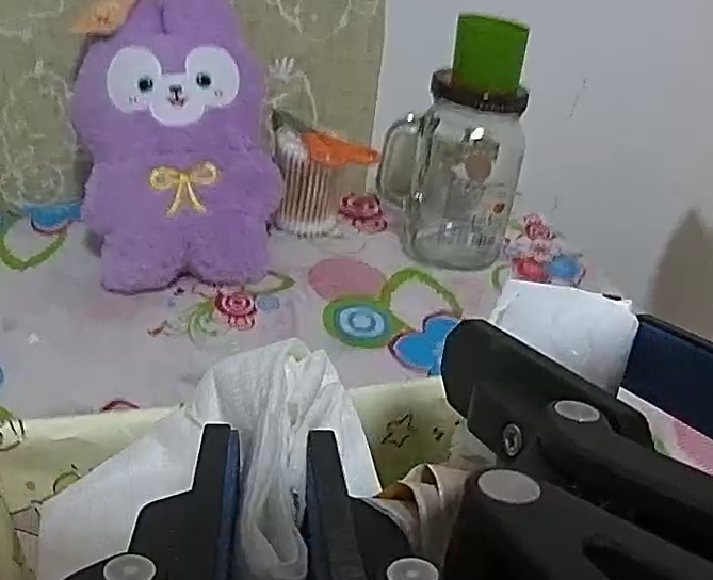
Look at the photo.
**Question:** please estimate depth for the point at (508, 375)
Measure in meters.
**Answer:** about 0.119 m

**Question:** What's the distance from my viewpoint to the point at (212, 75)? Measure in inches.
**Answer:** about 16.6 in

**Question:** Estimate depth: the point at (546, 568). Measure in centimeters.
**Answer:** about 5.6 cm

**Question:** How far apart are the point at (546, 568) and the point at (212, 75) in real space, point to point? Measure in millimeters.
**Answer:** about 419 mm

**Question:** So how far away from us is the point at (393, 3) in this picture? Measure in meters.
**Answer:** about 0.516 m

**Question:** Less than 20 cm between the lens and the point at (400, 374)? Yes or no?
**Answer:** no

